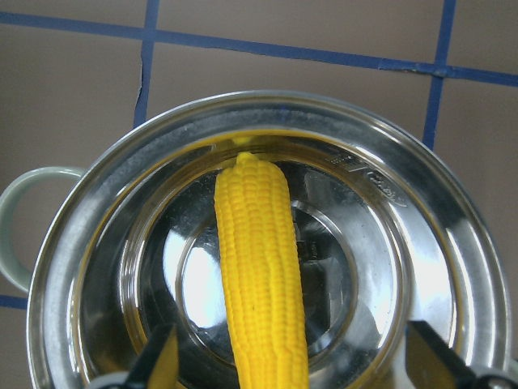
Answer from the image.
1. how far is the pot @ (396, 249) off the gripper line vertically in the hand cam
0.5 inches up
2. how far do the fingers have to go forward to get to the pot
3.6 inches
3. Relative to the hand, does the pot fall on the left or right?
Right
